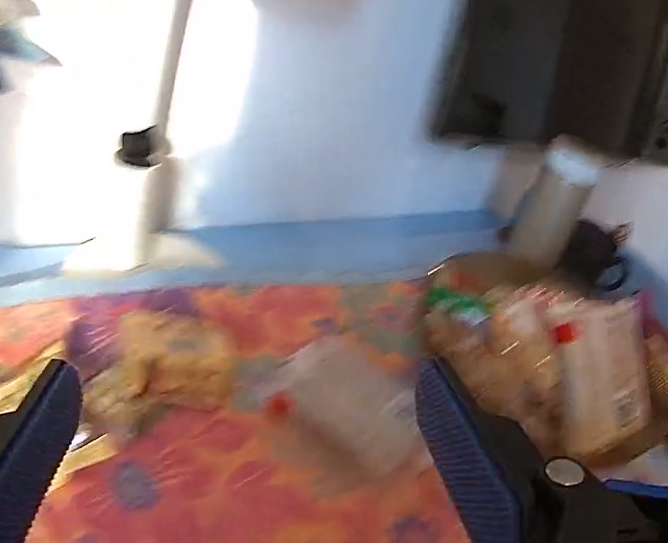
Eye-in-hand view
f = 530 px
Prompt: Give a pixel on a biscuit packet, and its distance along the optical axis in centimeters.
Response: column 161, row 365, 32.1 centimeters

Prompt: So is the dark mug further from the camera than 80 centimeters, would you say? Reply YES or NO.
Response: NO.

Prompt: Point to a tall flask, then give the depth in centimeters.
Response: column 550, row 199, 55.9 centimeters

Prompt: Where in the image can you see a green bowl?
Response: No green bowl visible.

